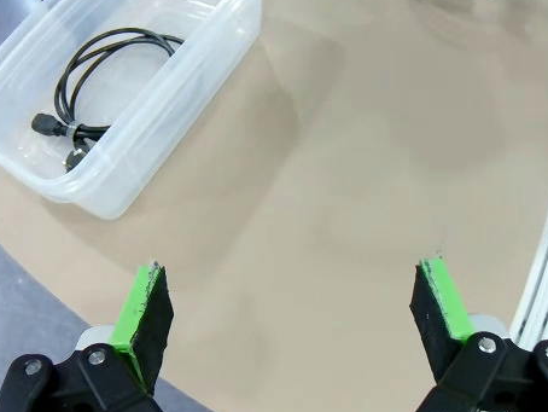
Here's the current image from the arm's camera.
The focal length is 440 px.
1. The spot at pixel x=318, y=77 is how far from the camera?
47.1 centimeters
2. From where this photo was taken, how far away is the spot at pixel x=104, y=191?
35.6 centimeters
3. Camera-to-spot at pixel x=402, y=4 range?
51.3 centimeters
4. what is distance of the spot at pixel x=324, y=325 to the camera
36.8 centimeters
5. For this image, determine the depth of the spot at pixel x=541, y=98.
44.4 centimeters
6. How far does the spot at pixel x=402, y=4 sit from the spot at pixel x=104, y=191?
43.0 centimeters
